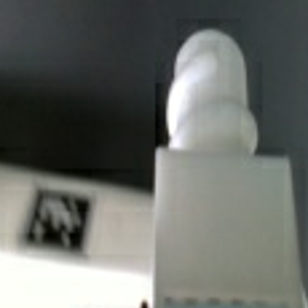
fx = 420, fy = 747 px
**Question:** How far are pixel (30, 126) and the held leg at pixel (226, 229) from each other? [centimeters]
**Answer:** It comes to 11.8 cm.

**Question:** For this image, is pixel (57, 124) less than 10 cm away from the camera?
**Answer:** no

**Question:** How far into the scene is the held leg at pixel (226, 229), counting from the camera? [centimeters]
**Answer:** Depth: 7.9 cm.

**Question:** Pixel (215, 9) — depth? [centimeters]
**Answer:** Around 16.3 cm.

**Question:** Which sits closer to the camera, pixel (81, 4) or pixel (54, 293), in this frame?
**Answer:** I'd say pixel (81, 4).

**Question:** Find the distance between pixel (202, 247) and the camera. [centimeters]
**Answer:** Around 7.8 cm.

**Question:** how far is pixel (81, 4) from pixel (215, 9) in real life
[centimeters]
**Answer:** ~5.1 cm

